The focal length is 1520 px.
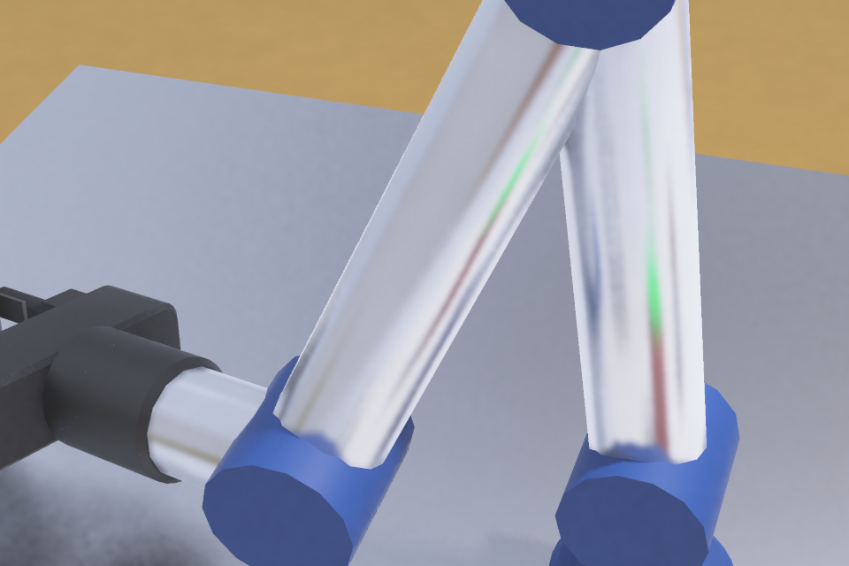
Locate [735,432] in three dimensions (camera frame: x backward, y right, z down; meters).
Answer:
(-0.662, 0.136, 0.065)

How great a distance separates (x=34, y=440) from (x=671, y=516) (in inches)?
11.15

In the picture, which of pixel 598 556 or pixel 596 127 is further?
pixel 598 556

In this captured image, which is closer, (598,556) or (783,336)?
(598,556)

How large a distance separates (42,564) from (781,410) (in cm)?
39.4

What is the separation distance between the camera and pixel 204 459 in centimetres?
62.3

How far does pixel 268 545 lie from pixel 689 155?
0.226 meters

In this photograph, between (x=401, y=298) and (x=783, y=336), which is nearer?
(x=401, y=298)

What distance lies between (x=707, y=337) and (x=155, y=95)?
0.461 metres

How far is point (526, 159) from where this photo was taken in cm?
52.7

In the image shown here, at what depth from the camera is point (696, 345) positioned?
59.6cm

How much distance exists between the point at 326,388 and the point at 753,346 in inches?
14.29

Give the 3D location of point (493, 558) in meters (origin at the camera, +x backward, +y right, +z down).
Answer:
(-0.744, 0.034, 0.135)

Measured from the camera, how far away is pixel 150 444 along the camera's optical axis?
642mm

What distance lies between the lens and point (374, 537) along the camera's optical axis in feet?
2.486

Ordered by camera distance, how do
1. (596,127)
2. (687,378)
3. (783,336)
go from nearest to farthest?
(596,127), (687,378), (783,336)

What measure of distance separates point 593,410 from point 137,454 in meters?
0.194

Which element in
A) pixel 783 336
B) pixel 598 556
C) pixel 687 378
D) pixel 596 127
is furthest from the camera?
pixel 783 336

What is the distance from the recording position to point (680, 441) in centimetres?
61.4

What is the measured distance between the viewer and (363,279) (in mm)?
560

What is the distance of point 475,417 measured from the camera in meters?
0.824

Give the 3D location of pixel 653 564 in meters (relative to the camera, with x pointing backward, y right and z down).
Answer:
(-0.634, 0.096, 0.118)

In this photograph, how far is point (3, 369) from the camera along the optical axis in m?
0.668
